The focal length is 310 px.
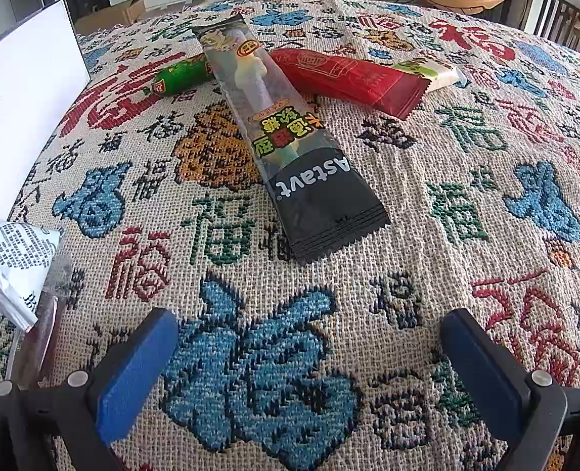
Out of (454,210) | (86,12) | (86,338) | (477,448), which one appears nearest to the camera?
(477,448)

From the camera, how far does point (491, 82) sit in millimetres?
214

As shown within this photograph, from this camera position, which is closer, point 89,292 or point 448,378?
point 448,378

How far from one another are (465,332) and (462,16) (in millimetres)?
495

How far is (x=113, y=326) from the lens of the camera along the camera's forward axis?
0.373 feet

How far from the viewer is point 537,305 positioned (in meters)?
0.105

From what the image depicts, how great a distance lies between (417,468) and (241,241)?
0.378 feet

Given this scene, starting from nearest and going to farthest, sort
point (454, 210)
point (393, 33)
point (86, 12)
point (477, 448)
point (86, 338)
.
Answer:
point (477, 448)
point (86, 338)
point (454, 210)
point (393, 33)
point (86, 12)

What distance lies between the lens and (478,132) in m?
0.168

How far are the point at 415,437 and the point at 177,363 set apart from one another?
9.1 centimetres

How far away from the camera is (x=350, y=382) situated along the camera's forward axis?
0.099m

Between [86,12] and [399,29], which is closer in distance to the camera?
[399,29]

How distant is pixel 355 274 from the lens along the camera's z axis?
123 mm

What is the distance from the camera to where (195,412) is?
3.75 inches

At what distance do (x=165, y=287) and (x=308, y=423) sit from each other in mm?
78

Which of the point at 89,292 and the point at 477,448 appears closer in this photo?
the point at 477,448

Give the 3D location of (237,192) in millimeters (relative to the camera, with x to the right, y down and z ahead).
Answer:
(-26, -21, 150)

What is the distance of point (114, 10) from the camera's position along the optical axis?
1711mm

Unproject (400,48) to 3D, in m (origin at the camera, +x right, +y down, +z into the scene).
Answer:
(0.104, -0.178, 0.244)

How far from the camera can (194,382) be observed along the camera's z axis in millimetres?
102

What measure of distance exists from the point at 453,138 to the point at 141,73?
0.878 ft

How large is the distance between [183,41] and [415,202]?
0.969 feet

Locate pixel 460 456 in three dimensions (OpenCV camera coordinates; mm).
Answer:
(59, 80, 78)
